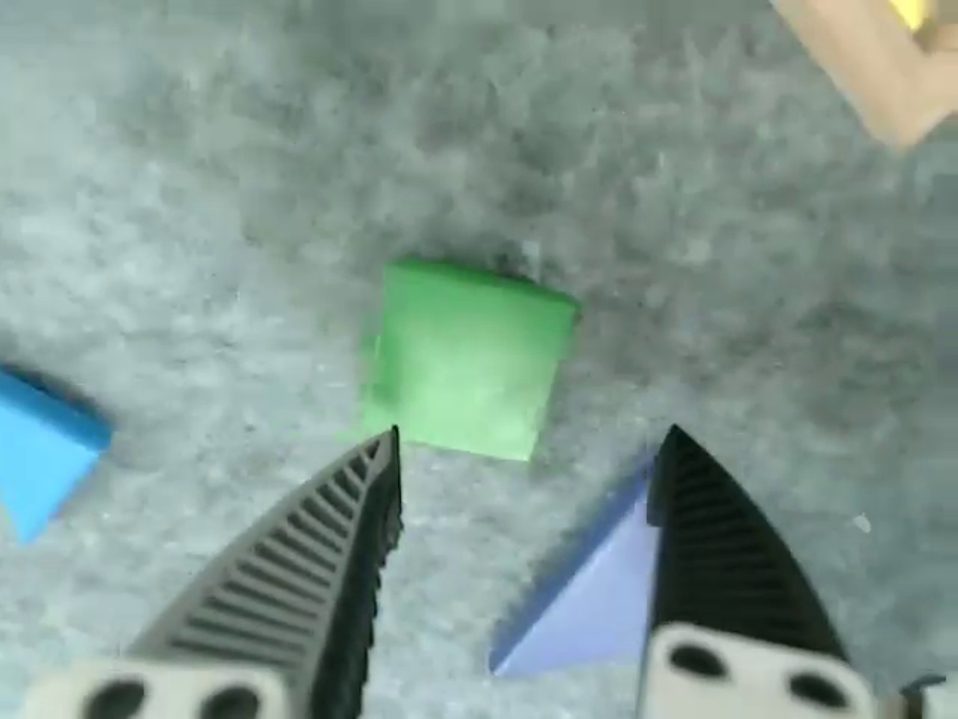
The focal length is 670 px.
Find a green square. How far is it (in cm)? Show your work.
Pixel: (470, 348)
Endpoints: (376, 340), (552, 380)
Apparent size = sqrt((552 - 376)**2 + (380 - 340)**2) = 180 px
Physical size ~ 3.5 cm
Depth = focal length * physical size / apparent size = 670 * 3.5 / 180 = 13.0 cm
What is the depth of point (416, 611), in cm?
16.9
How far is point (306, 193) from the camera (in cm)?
12.6
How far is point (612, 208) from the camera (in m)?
0.127
